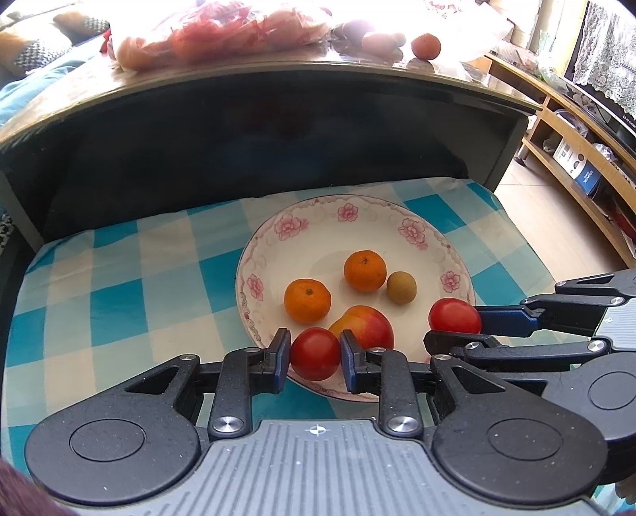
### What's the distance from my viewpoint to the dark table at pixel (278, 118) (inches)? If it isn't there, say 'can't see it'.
Depth: 9 inches.

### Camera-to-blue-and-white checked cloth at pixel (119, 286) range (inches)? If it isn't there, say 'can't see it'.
Roughly 9 inches from the viewpoint.

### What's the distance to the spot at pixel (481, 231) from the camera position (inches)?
I'd estimate 12 inches.

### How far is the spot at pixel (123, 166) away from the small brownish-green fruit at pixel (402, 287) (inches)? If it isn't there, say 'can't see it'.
Looks like 10 inches.

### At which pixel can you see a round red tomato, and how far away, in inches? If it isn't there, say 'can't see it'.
(314, 353), 5 inches

